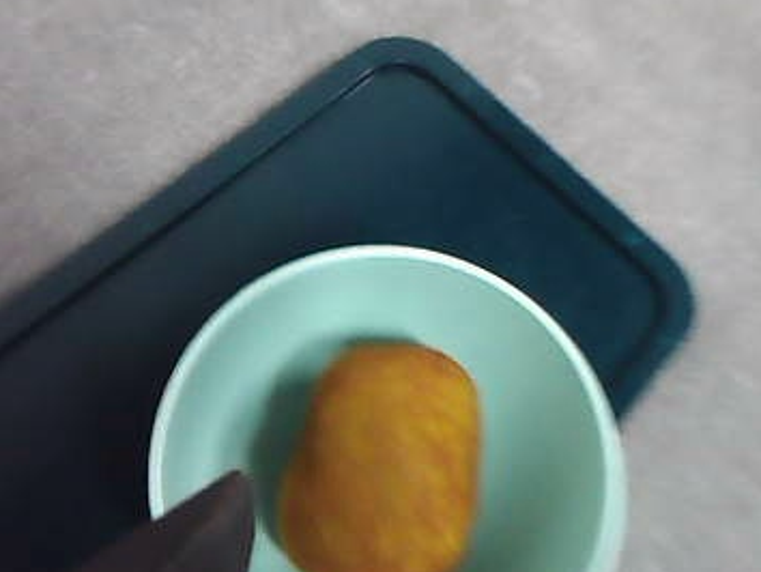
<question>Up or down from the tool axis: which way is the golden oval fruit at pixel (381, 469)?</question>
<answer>down</answer>
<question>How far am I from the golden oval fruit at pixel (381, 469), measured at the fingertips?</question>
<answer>14.6 cm</answer>
